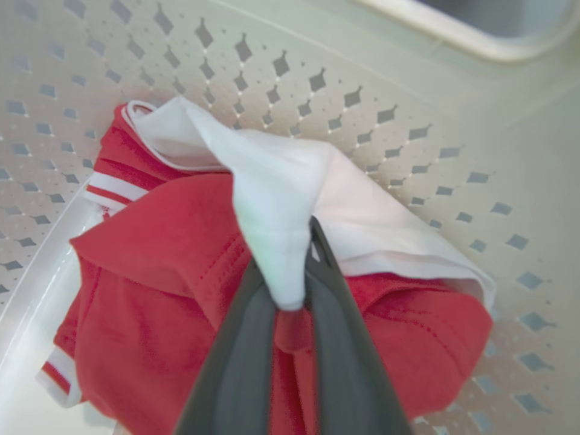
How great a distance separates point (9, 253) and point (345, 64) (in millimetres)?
155

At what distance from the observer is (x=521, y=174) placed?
9.1 centimetres

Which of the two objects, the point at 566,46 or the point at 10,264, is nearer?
the point at 566,46

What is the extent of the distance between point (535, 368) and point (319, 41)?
12.9 cm

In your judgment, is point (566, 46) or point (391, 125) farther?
point (391, 125)

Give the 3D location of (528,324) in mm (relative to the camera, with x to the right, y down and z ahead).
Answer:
(84, 38, 104)

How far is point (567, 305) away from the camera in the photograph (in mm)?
93

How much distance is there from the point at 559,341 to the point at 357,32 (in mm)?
115

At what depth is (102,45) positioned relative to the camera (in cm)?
9.1

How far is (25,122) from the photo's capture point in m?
0.10

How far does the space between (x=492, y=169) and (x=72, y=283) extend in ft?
0.66

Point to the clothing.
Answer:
(157, 290)

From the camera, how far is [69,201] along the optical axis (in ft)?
0.47

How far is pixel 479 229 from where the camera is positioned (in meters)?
0.11

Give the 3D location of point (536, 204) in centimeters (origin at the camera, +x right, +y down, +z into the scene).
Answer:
(7.9, -0.4, 9.3)

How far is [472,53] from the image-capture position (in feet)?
0.23

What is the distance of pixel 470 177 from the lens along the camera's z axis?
10.3cm

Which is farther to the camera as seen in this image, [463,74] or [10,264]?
[10,264]
